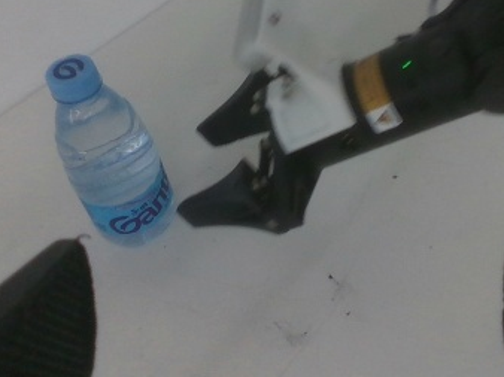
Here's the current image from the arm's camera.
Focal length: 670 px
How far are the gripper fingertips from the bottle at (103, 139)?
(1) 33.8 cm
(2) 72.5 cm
1
